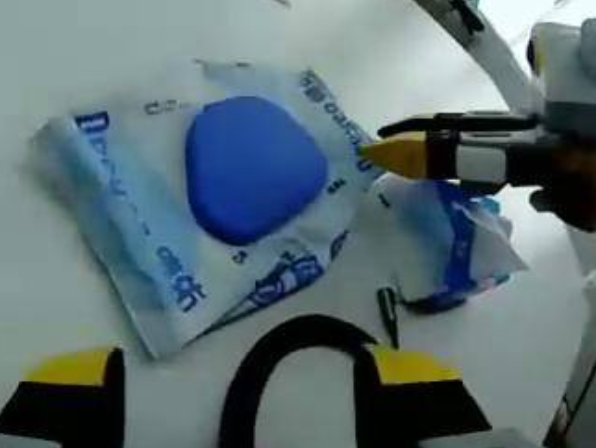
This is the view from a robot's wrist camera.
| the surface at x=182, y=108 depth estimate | 21.0cm. |
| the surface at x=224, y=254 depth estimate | 19.6cm. |
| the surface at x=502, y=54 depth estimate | 206.4cm. |
